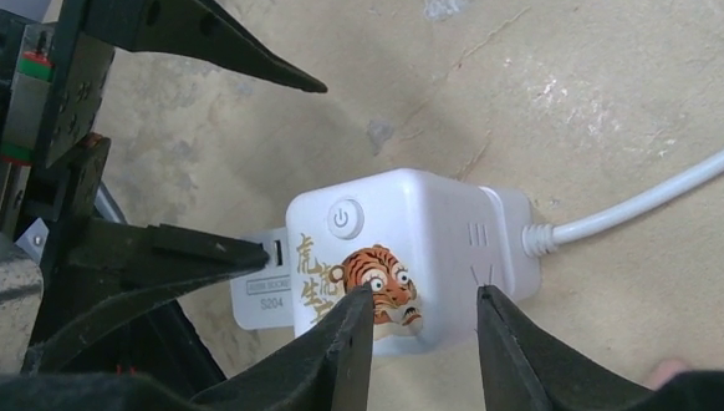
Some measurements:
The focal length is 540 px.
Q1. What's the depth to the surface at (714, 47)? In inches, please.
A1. 7.4 inches.

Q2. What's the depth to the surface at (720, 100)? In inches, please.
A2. 7.3 inches.

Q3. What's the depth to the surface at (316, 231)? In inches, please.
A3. 7.1 inches.

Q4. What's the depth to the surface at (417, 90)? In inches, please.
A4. 10.5 inches.

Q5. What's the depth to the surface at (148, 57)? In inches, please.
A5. 15.7 inches.

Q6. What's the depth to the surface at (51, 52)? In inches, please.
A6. 6.0 inches.

